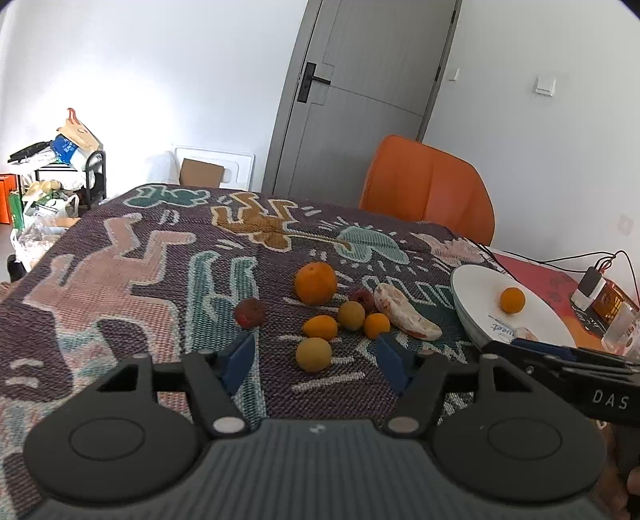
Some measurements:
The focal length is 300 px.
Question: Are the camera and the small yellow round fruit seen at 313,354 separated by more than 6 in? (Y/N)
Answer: Y

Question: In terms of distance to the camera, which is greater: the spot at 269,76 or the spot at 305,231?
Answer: the spot at 269,76

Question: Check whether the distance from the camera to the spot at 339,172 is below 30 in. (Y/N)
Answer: N

